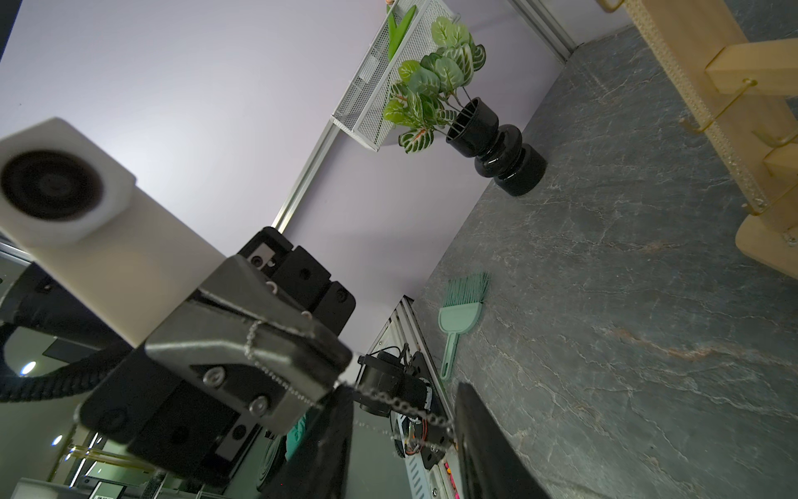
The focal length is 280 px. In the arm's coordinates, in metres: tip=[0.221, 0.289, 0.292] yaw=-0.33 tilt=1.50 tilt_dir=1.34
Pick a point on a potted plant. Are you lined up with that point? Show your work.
Potted plant: at (419, 108)
Where the gripper would land if it went straight down: (402, 402)
Gap right in the image: about 0.025 m
Gap up in the image: about 0.446 m
Image right, in the arm's axes = (cos(yaw), sin(yaw)) = (cos(-0.33), sin(-0.33)) = (0.946, -0.324)
Image up, in the arm's axes = (-sin(yaw), cos(yaw)) = (0.324, 0.946)
Move = gap right * image right + gap up * image up = 0.025 * (0.946, -0.324) + 0.446 * (0.324, 0.946) = (0.168, 0.414) m
Goal = tip + move = (0.221, 0.289) + (0.168, 0.414) = (0.389, 0.703) m
Length of the move = sqrt(0.168^2 + 0.414^2) = 0.447 m
Lined up (within 0.02 m)? 0.447 >= 0.02, so no
